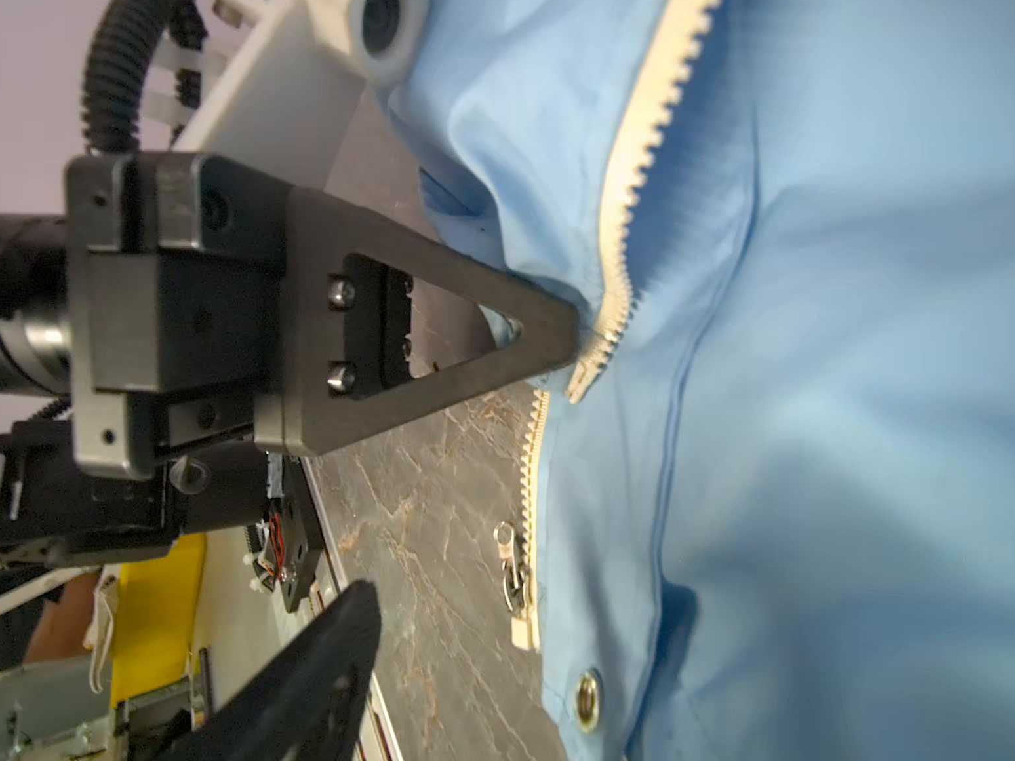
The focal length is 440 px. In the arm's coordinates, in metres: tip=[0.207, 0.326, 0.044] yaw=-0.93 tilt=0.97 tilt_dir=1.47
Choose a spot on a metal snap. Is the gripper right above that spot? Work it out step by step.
Metal snap: at (589, 683)
Spot straight below the gripper: (628, 573)
Offset right in the image ≈ -0.012 m
Offset up in the image ≈ -0.027 m
Image right, in the arm's axes = (cos(yaw), sin(yaw)) = (cos(-0.93), sin(-0.93)) = (0.598, -0.802)
Image up, in the arm's axes = (-sin(yaw), cos(yaw)) = (0.802, 0.598)
Move = offset right × image right + offset up × image up = -0.012 × (0.598, -0.802) + (-0.027) × (0.802, 0.598) = (-0.029, -0.007) m
New position = tip + move = (0.207, 0.326) + (-0.029, -0.007) = (0.178, 0.319) m
Distance to move = √((-0.029)² + (-0.007)²) = 0.030 m
Lined up (within 0.02 m)? 0.030 ≥ 0.02, so no
